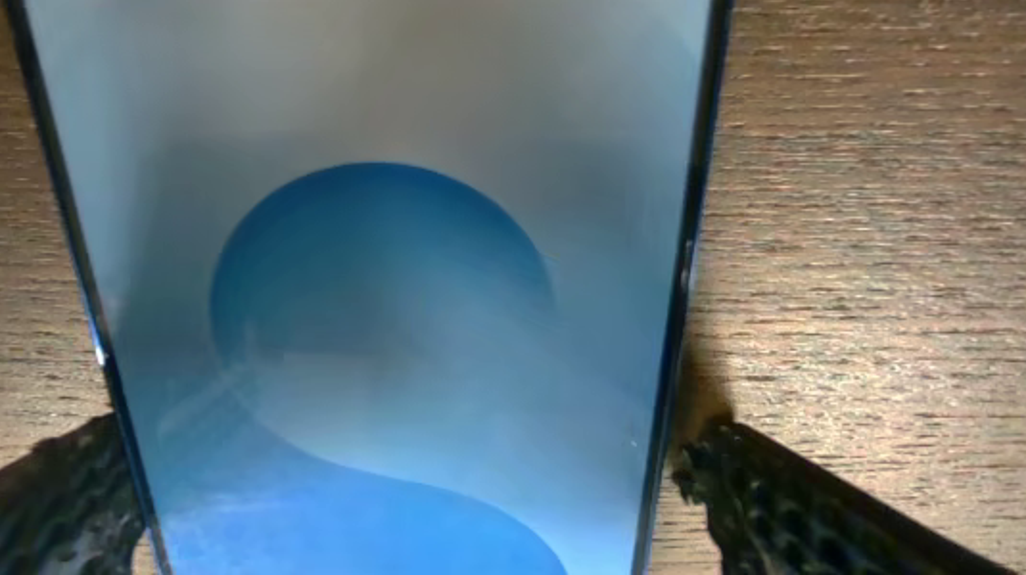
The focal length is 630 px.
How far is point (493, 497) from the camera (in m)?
0.09
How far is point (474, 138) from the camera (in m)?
0.07
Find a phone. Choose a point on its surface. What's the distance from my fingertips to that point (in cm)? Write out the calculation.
Where the fingertips would meet: pixel (432, 451), depth ≈ 9.5 cm
Phone: pixel (374, 85), depth ≈ 6.8 cm
Forward = object depth - fingertip depth = 6.8 - 9.5 = -2.7 cm
Right of the fingertips ≈ -0.6 cm
Down from the fingertips ≈ -5.0 cm
Straight-line distance = sqrt(forward^2 + right^2 + down^2) = sqrt((-2.7)^2 + (-0.6)^2 + (-5.0)^2) = 5.7 cm
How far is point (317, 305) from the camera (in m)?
0.08
